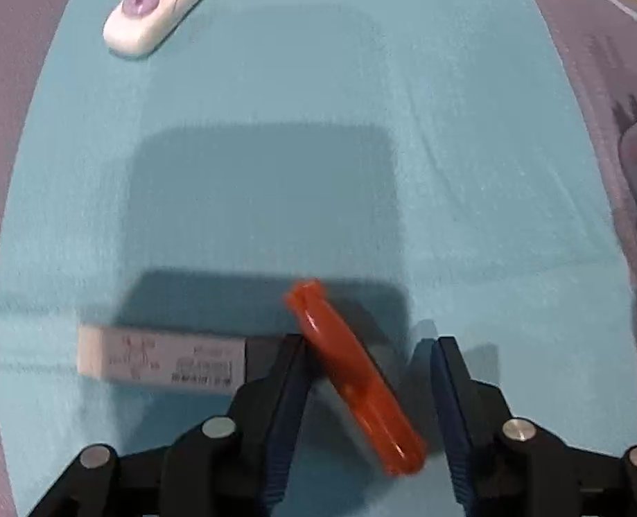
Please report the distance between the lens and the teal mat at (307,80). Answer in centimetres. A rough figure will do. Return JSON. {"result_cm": 15}
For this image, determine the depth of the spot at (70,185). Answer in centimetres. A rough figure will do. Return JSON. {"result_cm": 13}
